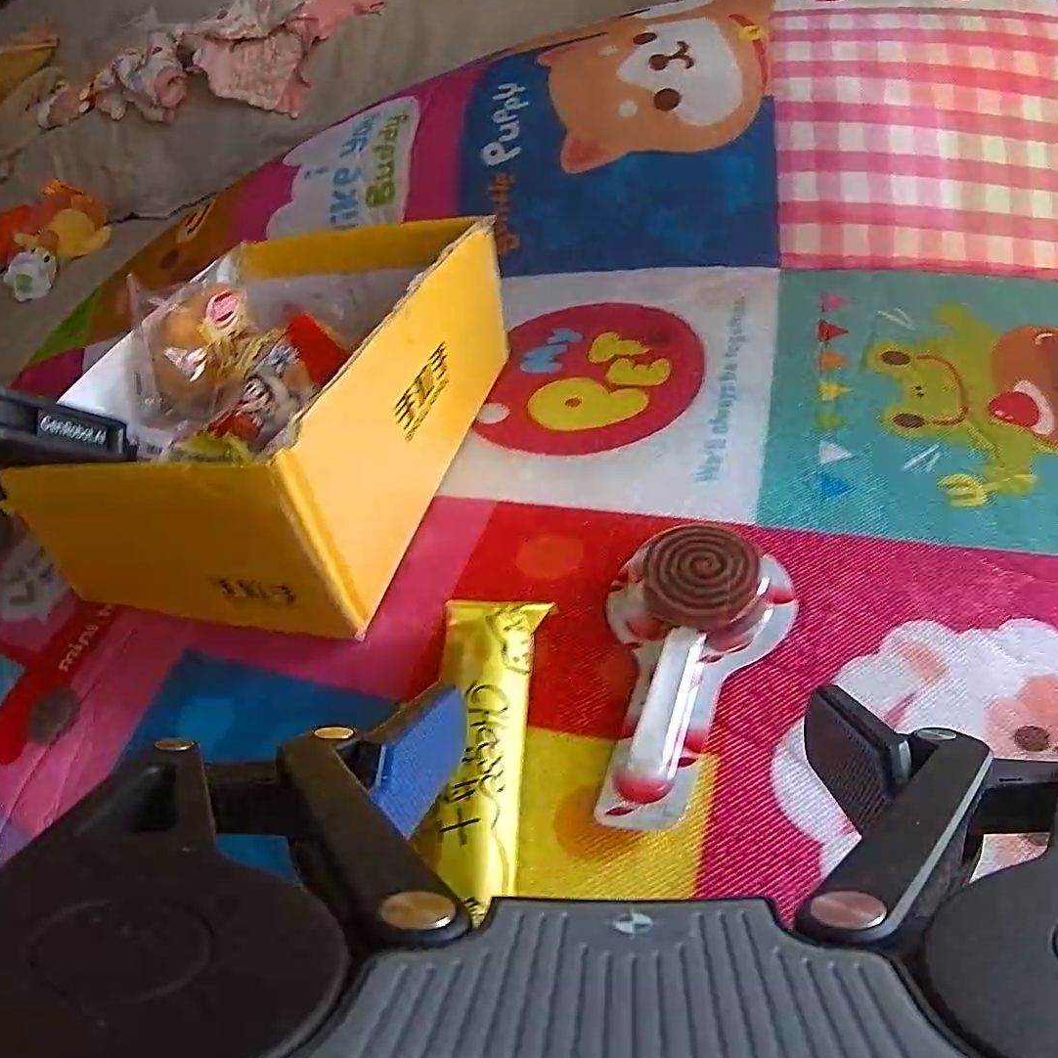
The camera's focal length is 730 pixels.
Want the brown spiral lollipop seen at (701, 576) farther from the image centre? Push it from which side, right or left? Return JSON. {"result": "left"}
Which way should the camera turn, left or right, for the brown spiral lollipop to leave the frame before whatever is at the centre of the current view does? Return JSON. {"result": "left"}
